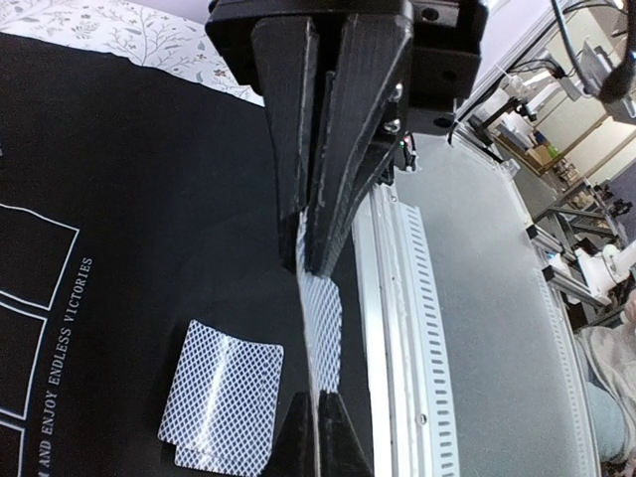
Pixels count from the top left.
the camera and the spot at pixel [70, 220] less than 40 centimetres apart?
Yes
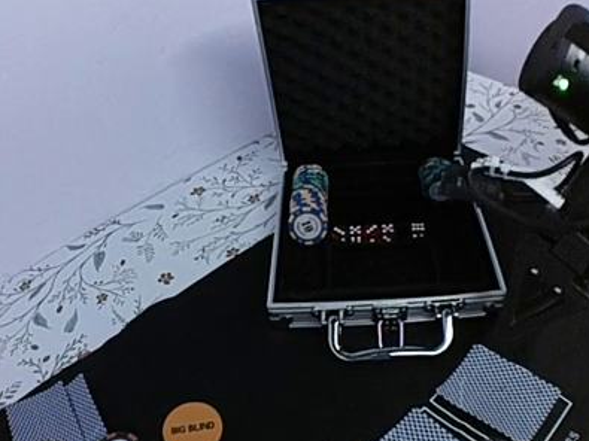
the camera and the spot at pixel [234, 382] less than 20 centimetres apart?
No
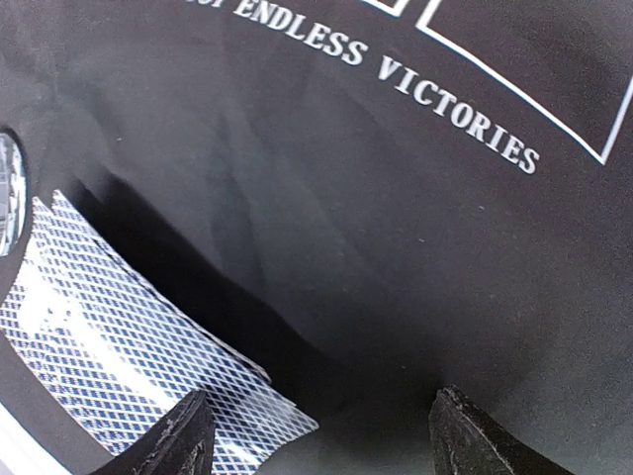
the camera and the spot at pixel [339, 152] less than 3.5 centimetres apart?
No
